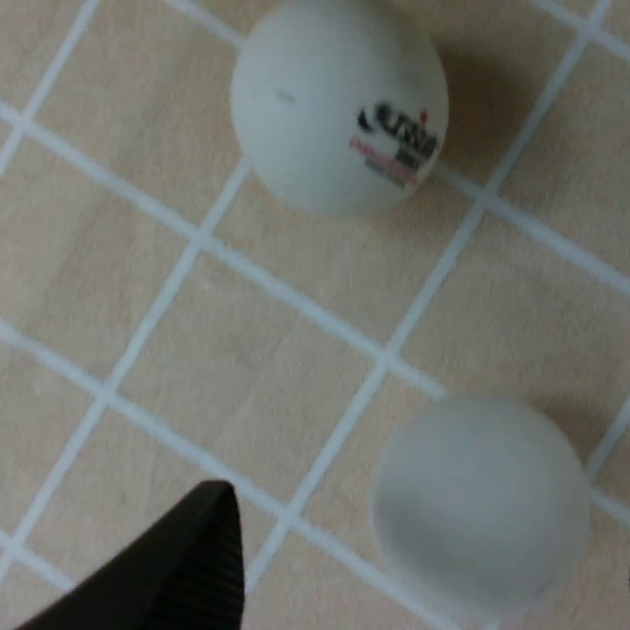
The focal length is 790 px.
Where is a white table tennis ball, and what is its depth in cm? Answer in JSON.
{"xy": [339, 77], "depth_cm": 13.1}
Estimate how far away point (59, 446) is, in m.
0.17
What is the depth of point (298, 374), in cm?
17.0
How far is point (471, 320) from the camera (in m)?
0.17
